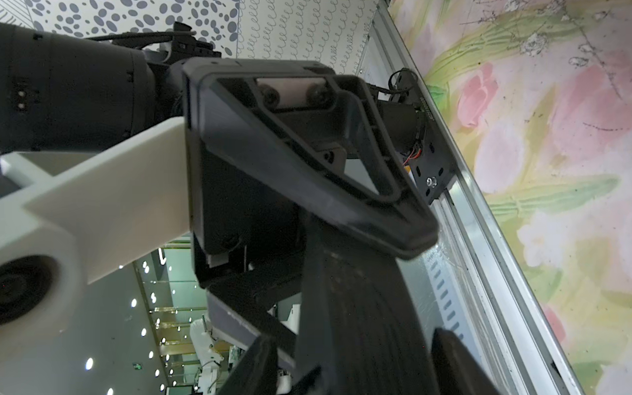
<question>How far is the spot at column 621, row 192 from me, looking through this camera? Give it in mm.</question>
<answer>Estimated at 193 millimeters.</answer>
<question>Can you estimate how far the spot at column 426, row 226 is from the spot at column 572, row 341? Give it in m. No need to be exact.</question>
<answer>About 0.22 meters.</answer>
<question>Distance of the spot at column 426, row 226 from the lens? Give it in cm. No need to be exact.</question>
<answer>It's about 9 centimeters away.</answer>
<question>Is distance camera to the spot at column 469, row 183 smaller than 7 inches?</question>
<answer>no</answer>
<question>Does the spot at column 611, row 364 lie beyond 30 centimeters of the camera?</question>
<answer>no</answer>
